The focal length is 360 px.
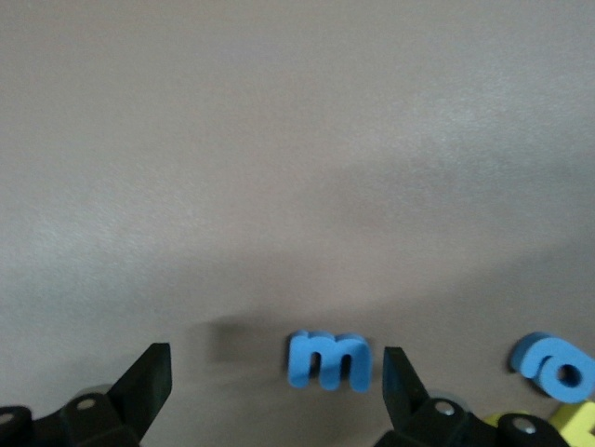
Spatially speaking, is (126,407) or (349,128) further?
(349,128)

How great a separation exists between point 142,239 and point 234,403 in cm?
8.8

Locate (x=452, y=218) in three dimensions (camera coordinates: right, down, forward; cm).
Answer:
(6.9, -0.4, 16.3)

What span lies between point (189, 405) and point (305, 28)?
182 millimetres

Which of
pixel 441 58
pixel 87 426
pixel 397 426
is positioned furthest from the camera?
pixel 441 58

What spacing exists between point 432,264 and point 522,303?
0.149 feet

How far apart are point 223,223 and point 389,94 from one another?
9.5cm

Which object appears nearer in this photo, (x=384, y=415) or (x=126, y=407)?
(x=126, y=407)

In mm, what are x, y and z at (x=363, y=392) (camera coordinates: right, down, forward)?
(30, 77, 167)

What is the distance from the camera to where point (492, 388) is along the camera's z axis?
165mm

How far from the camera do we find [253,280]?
0.166 metres

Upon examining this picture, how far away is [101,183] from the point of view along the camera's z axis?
0.545ft

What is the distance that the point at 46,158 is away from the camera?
0.166 meters

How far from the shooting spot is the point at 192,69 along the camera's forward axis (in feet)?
0.536

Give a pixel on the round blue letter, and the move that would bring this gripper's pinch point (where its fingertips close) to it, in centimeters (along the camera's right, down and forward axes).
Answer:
[558, 368], offset (12.3, -0.1, -0.8)

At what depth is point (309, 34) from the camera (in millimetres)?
162

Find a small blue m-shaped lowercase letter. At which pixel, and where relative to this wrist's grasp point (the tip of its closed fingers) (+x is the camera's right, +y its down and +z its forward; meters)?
(328, 360), offset (0.023, -0.003, -0.005)

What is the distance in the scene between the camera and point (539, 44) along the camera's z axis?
160 mm

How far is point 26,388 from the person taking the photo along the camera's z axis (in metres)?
0.171
